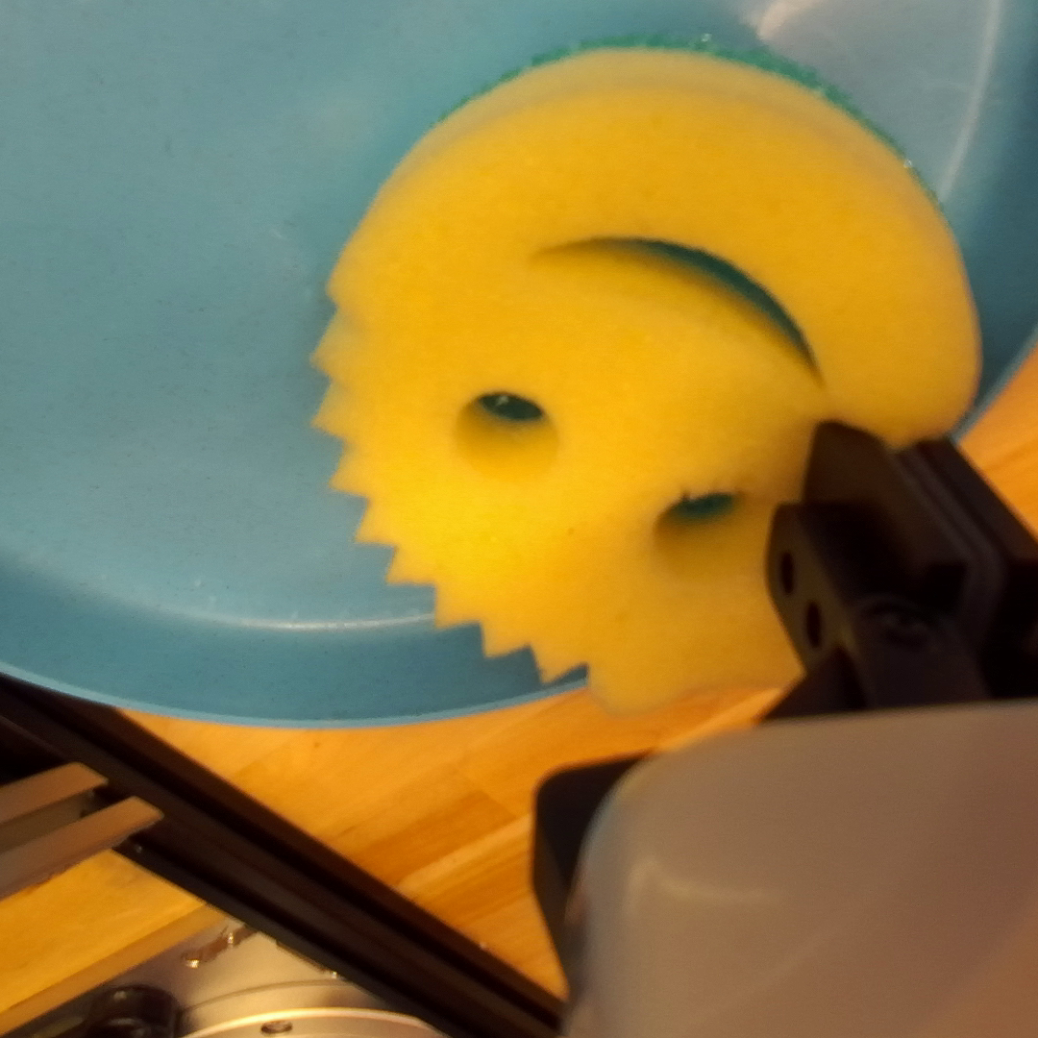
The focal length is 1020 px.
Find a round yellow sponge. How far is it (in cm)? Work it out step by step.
Location: (624, 367)
Edges: (463, 623), (810, 88)
Size in pixels = √((810 - 463)² + (623 - 88)²) = 638 px
Real size ≈ 9.6 cm
Distance from the camera = focal length × real size / size in pixels = 1020 × 9.6 / 638 = 15.3 cm
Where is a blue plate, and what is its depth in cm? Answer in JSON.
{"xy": [30, 386], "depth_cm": 18.7}
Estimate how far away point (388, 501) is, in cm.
16.4
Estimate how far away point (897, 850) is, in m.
0.068
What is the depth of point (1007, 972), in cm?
6.0
